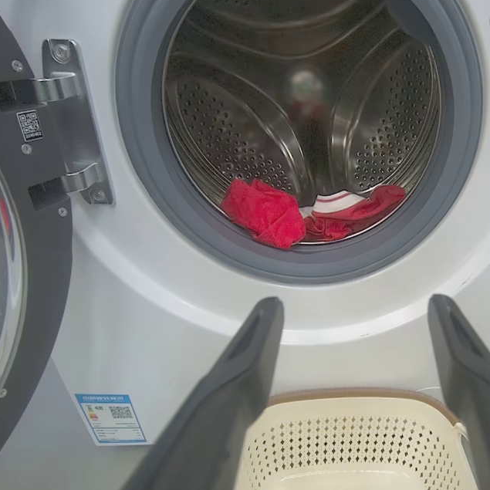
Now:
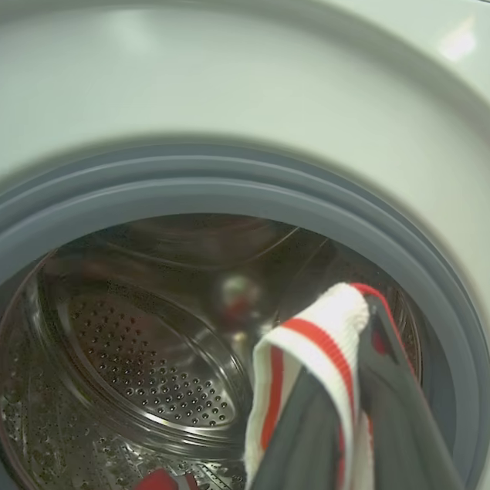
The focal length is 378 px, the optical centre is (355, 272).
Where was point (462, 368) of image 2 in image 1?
[470, 91]
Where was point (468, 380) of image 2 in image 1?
[473, 101]
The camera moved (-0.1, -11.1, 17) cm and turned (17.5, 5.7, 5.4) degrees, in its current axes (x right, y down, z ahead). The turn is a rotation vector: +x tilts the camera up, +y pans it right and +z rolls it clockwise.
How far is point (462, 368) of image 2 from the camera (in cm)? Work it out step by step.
Match in image 1: (470, 91)
Lens distortion: small
Corrected for the turn = (470, 91) rotated by (-17.5, -5.7, -5.4) degrees = (411, 214)
Shift in y = 214 − 368 = -154 px
Pixels from centre = 214 − 272 = -58 px
Depth = (focal length × move down − pixels from centre × move ahead) / shift = (378 × (-11.1) − (-58) × 17) / (-154) = (-4195.8 − (-986)) / (-154) = -3209.8 / (-154) = 20.8 cm
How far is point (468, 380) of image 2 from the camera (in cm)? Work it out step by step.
Match in image 1: (473, 101)
Lens distortion: small
Corrected for the turn = (473, 101) rotated by (-17.5, -5.7, -5.4) degrees = (415, 222)
Shift in y = 222 − 380 = -158 px
Pixels from centre = 222 − 272 = -50 px
Depth = (focal length × move down − pixels from centre × move ahead) / shift = (378 × (-11.1) − (-50) × 17) / (-158) = (-4195.8 − (-850)) / (-158) = -3345.8 / (-158) = 21.2 cm
